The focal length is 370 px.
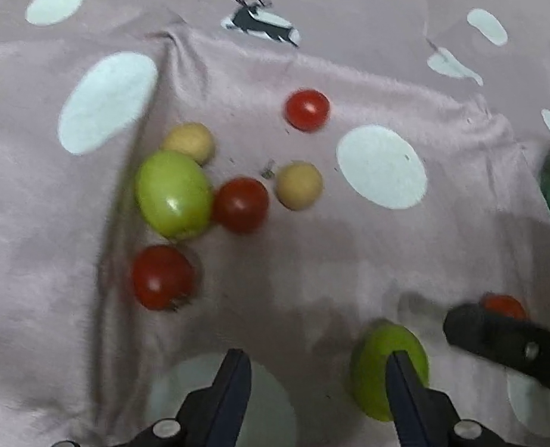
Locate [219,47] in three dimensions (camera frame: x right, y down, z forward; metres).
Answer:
(-0.039, -0.115, 0.217)

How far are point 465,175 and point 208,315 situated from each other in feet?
0.681

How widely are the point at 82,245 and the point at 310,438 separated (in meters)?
0.125

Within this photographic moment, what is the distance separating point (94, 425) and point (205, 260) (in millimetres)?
93

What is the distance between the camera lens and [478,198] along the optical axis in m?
0.237

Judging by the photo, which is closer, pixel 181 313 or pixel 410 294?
pixel 181 313

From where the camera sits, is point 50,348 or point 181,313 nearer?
point 50,348

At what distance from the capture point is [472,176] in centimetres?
24.5

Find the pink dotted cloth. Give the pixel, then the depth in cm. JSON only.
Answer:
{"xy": [25, 247], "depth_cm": 14.9}

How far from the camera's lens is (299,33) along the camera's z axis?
298mm

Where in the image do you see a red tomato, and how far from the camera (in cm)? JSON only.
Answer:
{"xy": [239, 205], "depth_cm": 17.1}

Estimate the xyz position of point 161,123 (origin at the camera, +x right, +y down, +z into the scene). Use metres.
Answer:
(-0.066, -0.058, 0.198)

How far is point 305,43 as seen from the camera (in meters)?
0.289

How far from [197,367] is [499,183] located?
0.787 feet

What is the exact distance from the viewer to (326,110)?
22.6 centimetres

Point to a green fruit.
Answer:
(376,360)

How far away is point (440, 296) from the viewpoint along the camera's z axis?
19.1cm

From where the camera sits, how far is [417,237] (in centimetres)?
21.1

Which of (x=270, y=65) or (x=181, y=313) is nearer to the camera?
(x=181, y=313)

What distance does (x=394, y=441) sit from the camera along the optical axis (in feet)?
0.465
